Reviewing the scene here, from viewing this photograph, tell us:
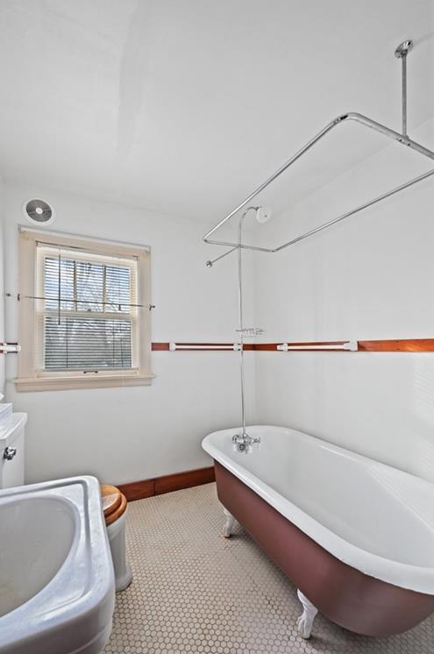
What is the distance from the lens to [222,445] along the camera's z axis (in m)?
2.08

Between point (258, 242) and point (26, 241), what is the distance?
199 centimetres

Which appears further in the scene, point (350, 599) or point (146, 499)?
point (146, 499)

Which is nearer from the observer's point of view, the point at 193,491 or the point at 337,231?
the point at 337,231

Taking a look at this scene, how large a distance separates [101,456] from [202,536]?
945 millimetres

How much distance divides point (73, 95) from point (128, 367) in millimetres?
1768

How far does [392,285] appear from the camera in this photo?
69.5 inches

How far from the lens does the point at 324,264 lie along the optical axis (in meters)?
2.22

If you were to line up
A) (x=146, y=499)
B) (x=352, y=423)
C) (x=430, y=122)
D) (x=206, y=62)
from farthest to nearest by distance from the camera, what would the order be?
(x=146, y=499)
(x=352, y=423)
(x=430, y=122)
(x=206, y=62)

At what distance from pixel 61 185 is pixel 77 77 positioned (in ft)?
3.26

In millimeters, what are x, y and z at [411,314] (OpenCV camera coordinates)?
(1080, -69, 1675)

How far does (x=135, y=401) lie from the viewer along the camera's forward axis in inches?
95.6

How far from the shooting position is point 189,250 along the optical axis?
2747 millimetres

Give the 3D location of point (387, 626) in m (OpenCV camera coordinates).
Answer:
(0.60, 1.04, 1.04)

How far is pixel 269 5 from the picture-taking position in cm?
107

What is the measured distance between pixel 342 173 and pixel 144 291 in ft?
5.64

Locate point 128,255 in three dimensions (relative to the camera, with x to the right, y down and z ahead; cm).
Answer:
(-74, -59, 251)

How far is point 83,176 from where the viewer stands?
207cm

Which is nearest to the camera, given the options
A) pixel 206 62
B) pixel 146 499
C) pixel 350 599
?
pixel 350 599

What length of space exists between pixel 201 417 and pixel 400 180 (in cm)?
225

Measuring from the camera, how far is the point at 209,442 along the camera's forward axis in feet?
6.61

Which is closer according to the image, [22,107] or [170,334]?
[22,107]

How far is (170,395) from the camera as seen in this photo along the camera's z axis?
8.46 ft
